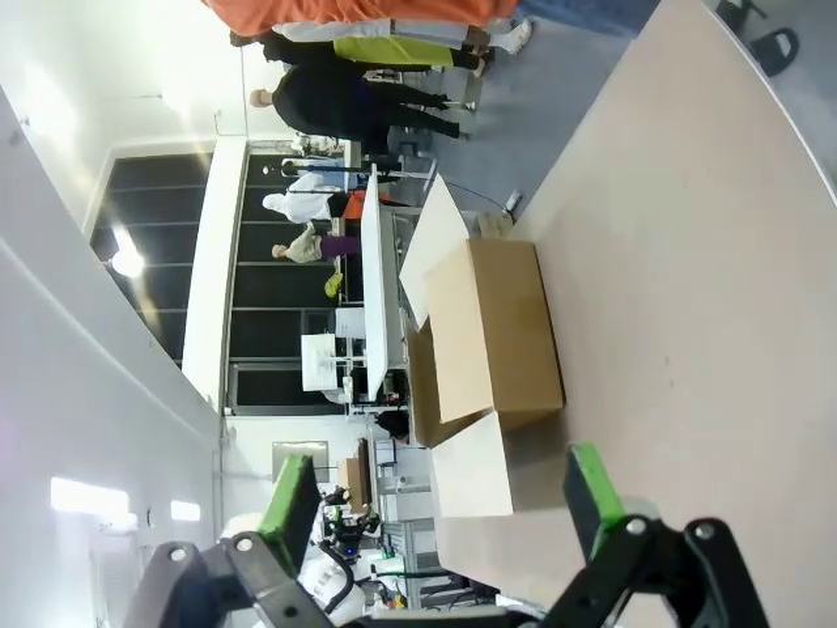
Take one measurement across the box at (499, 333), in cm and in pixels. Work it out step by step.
Real span ≈ 17.5 cm
Opposite edges: (433, 341), (551, 327)
Apparent span = √((551 − 433)² + (341 − 327)²) = 119 px
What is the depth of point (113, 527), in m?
2.549
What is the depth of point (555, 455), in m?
0.619
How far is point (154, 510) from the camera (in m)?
3.382
